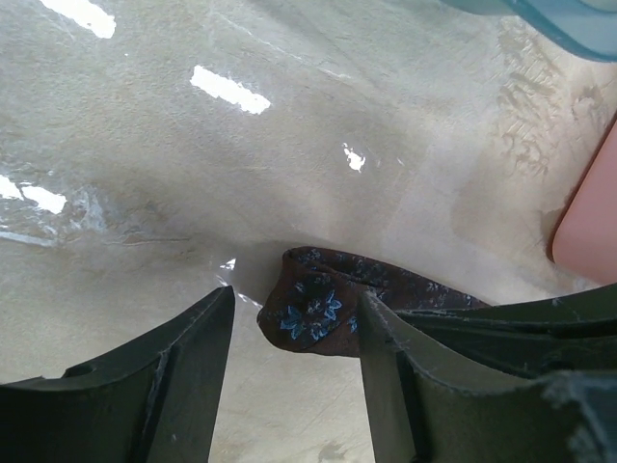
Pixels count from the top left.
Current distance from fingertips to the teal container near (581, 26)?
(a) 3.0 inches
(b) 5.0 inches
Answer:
b
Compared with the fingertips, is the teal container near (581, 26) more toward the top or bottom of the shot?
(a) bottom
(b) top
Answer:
b
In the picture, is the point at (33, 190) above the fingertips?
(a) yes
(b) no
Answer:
a
